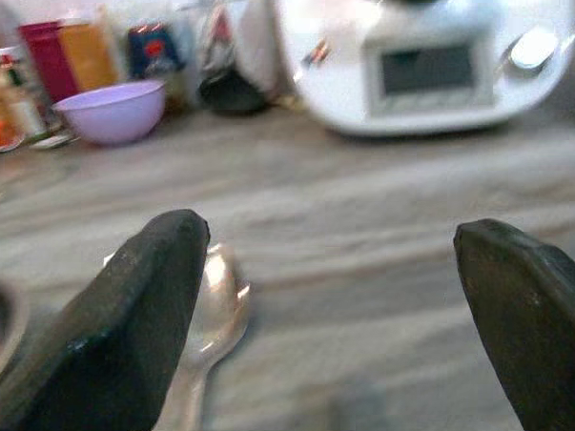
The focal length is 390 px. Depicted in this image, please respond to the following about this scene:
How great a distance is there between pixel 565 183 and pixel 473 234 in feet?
0.820

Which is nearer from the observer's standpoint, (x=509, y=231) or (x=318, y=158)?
(x=509, y=231)

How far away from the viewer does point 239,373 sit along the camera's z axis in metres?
0.179

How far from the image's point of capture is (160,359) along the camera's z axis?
0.073 m

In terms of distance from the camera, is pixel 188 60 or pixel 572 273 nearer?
pixel 572 273

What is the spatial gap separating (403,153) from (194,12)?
1.427 feet

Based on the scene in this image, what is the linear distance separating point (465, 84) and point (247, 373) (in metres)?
0.328

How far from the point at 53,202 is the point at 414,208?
34.2 centimetres

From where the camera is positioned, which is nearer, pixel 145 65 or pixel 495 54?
pixel 495 54

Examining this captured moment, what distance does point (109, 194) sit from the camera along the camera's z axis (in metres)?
0.388

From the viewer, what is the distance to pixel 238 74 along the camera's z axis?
1.856ft

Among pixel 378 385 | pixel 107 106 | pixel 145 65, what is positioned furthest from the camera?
pixel 145 65

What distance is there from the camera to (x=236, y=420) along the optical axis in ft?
0.521

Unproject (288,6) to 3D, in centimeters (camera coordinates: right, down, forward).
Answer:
(0.1, -22.5, 41.4)

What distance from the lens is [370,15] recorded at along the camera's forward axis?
0.393 m

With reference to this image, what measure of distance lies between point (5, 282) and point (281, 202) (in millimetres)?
187

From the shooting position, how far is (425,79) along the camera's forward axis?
1.217ft

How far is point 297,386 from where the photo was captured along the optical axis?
0.169 metres

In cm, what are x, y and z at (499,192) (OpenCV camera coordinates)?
(15.7, -1.7, 28.4)

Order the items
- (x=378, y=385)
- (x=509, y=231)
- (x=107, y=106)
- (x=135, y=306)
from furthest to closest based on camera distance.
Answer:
(x=107, y=106) → (x=378, y=385) → (x=509, y=231) → (x=135, y=306)

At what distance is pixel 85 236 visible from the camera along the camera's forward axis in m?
0.316

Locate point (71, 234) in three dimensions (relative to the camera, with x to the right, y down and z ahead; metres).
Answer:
(-0.178, 0.015, 0.324)

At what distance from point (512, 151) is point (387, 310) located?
232 millimetres
